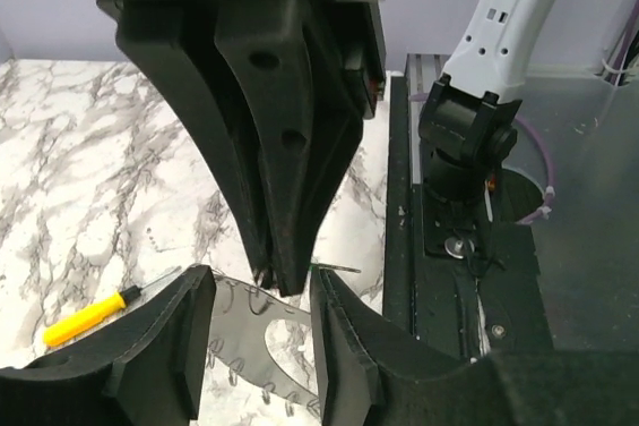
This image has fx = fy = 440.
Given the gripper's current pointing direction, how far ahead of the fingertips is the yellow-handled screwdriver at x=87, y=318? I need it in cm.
12.7 centimeters forward.
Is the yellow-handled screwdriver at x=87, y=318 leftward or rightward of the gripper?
I'm going with left.
